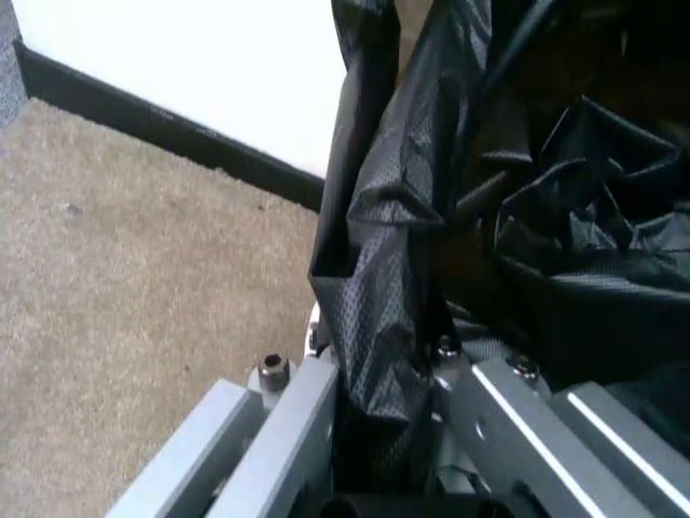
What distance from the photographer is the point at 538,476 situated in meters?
0.065

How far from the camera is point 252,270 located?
19.13 inches

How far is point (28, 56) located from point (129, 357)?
352 mm

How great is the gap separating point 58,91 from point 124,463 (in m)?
0.404

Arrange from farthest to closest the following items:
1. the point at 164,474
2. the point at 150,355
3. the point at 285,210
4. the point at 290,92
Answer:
the point at 285,210 → the point at 290,92 → the point at 150,355 → the point at 164,474

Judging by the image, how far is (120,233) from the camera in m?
0.440

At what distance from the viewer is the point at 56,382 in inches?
13.57

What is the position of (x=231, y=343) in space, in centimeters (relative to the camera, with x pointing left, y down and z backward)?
(13.8, 7.3, -42.8)

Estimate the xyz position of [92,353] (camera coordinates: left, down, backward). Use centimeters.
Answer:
(26.8, 7.1, -36.9)

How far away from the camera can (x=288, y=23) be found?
41.3 centimetres

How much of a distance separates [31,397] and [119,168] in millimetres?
248

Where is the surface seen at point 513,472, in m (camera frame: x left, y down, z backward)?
(-0.035, 0.032, -0.072)

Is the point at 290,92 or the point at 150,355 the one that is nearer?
the point at 150,355

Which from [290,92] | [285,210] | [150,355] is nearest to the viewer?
[150,355]

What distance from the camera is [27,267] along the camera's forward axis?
383 millimetres

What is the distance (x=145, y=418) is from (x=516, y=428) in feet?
1.274

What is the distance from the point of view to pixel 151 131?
20.09 inches

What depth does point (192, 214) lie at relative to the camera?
49.2 cm

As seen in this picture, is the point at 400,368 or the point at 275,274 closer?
the point at 400,368

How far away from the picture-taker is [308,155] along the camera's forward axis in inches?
20.56

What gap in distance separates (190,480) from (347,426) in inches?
1.52

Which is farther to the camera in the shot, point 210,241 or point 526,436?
point 210,241

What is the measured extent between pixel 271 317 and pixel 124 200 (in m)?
0.230
